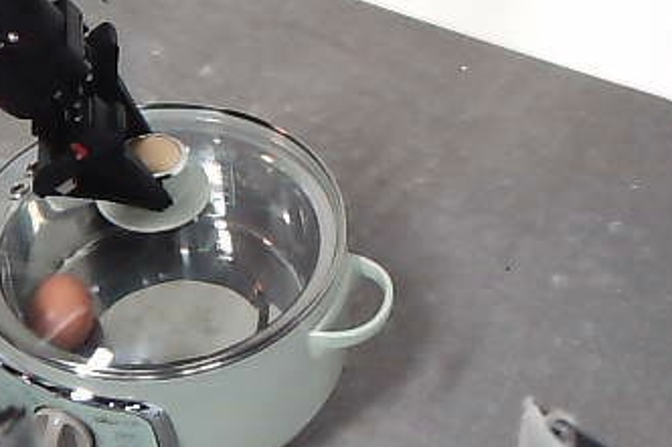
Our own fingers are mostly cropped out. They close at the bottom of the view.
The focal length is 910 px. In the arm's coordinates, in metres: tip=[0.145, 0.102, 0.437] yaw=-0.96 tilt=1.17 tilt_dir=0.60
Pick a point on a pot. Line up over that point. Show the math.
Pot: pixel (237, 399)
Spot straight below the gripper: below the image
Gap right in the image ≈ -0.021 m
Gap up in the image ≈ 0.237 m
Image right, in the arm's axes = (cos(yaw), sin(yaw)) = (cos(-0.96), sin(-0.96)) = (0.574, -0.819)
Image up, in the arm's axes = (-sin(yaw), cos(yaw)) = (0.819, 0.574)
Move = gap right × image right + gap up × image up = -0.021 × (0.574, -0.819) + 0.237 × (0.819, 0.574) = (0.182, 0.153) m
New position = tip + move = (0.145, 0.102) + (0.182, 0.153) = (0.327, 0.255) m
Length of the move = √(0.182² + 0.153²) = 0.238 m
Already lined up (within 0.02 m)? 0.238 ≥ 0.02, so no
